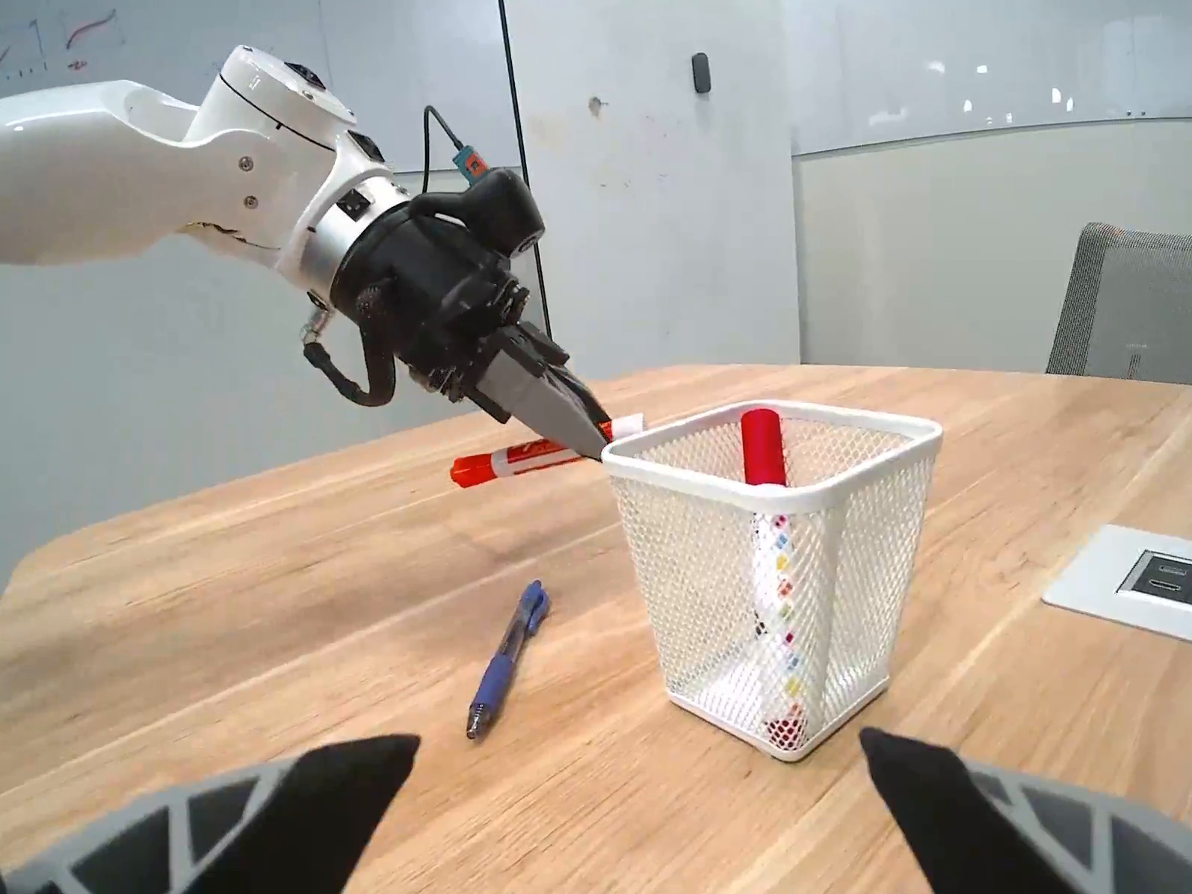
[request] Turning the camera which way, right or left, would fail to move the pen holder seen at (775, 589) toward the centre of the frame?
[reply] left
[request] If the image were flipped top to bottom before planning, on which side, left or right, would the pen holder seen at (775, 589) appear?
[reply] right
